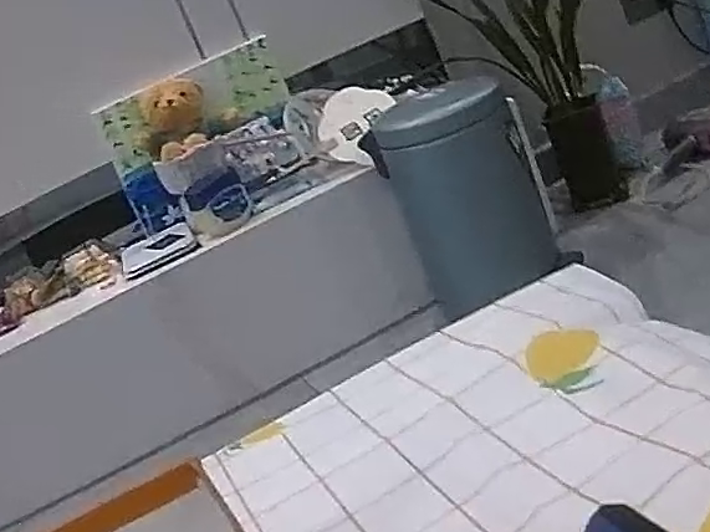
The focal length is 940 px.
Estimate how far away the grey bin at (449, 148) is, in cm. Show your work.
Actual span ≈ 22.8 cm
Opposite edges: (407, 219), (528, 163)
Span in the image = √((528 - 407)² + (219 - 163)²) = 133 px
Depth = focal length × actual span / span in the image = 940 × 22.8 / 133 = 161.1 cm
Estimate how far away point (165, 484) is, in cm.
41.6
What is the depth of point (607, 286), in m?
0.68
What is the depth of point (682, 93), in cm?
211.4
